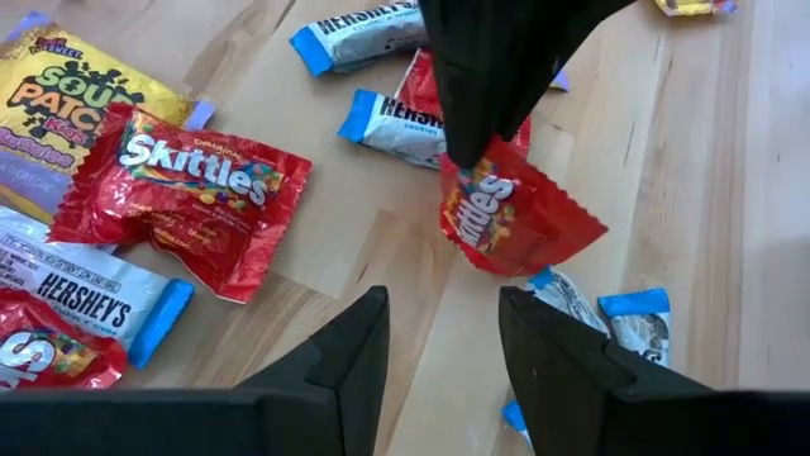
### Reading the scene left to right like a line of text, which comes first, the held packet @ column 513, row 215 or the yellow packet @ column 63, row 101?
the yellow packet

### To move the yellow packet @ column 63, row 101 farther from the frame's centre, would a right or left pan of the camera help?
right

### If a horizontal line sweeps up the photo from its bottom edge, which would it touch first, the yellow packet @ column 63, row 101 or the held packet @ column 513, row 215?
the held packet

